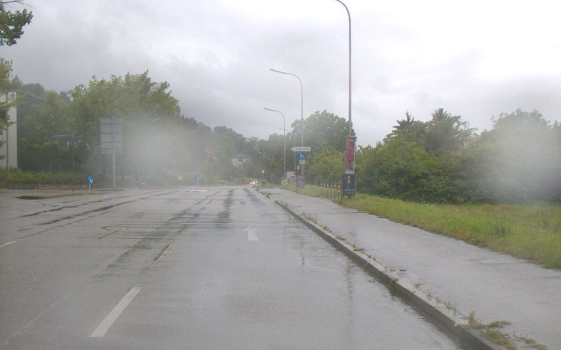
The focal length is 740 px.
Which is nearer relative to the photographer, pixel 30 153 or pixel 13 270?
pixel 13 270

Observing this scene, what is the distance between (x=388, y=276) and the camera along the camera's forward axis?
35.2ft

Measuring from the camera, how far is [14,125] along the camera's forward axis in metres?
77.0

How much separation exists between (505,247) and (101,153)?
69490 mm

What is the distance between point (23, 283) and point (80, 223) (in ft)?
39.1

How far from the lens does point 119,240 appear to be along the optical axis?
16129mm

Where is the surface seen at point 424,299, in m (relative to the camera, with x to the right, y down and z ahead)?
(1.67, 1.38, 8.67)

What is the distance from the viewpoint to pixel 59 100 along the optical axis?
76.4 meters

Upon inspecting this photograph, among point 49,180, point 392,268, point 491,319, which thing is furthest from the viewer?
point 49,180

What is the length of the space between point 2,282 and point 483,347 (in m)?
6.51

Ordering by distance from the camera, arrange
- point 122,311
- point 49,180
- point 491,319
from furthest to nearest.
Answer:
point 49,180
point 122,311
point 491,319

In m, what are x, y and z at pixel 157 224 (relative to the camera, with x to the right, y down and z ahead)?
(-3.59, 1.38, 21.41)

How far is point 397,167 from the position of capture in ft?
263

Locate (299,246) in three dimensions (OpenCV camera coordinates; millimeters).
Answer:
(1412, 5102, 55410)

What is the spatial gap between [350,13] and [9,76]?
4742cm

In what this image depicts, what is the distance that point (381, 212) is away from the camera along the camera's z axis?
2359 centimetres

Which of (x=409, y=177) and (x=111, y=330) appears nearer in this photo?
(x=111, y=330)

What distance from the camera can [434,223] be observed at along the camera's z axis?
1753cm

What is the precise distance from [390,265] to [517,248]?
244 centimetres

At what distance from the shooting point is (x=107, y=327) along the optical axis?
285 inches

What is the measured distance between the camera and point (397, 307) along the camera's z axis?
860 centimetres

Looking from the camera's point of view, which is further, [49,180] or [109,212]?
[49,180]

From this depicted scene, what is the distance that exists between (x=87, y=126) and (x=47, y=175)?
24.6 ft
